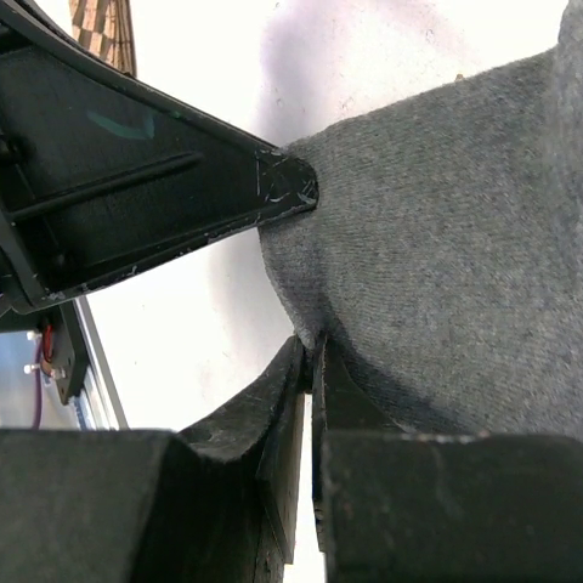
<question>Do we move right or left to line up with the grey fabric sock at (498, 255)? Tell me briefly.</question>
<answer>The lateral correction needed for the grey fabric sock at (498, 255) is to the right.</answer>
